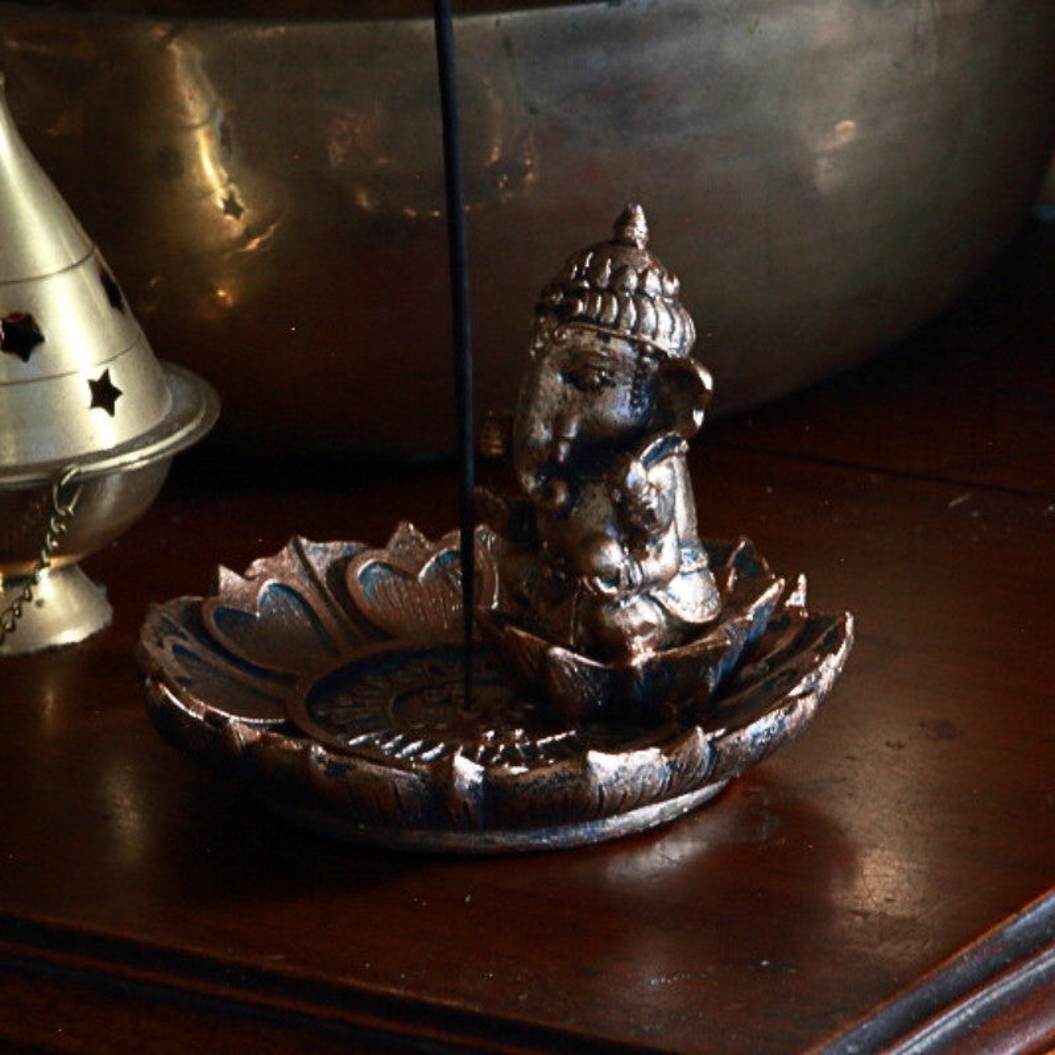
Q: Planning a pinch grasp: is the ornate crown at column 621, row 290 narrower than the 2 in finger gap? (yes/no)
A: yes
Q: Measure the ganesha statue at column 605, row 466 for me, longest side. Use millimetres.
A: 69 mm
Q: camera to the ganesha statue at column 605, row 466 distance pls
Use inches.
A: 21.1 in
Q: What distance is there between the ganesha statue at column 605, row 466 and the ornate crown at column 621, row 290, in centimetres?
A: 2.8 cm
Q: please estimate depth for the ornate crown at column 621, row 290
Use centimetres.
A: 52.7 cm
